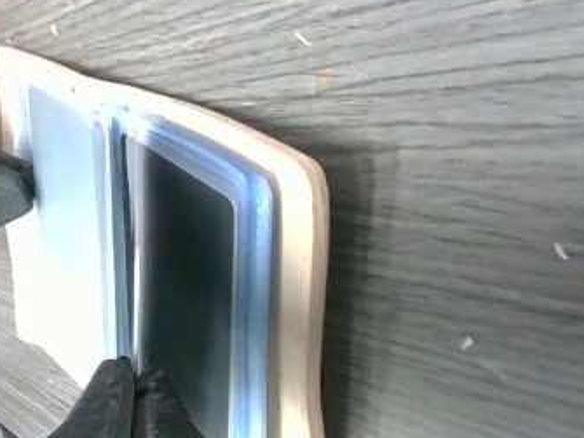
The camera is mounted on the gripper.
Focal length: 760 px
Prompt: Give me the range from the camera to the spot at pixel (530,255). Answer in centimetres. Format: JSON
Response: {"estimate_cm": 11.4}

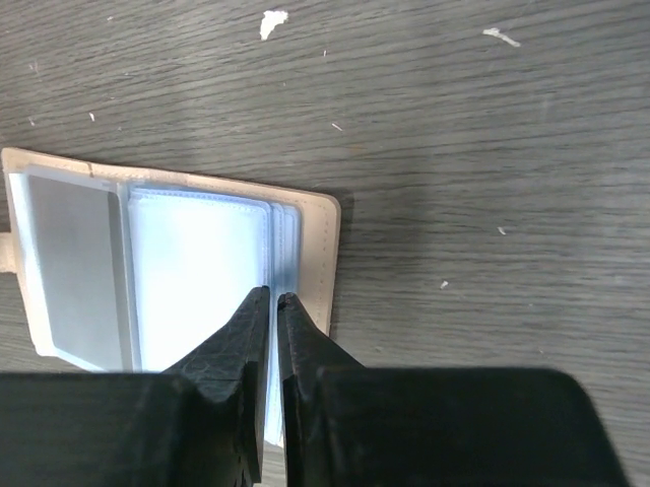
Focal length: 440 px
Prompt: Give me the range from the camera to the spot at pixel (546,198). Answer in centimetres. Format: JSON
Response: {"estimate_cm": 12.5}

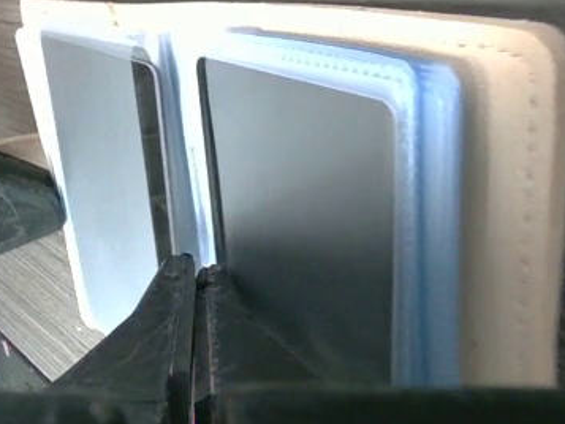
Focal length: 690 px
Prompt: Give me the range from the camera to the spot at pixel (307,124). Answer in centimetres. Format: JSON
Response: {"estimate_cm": 10.7}

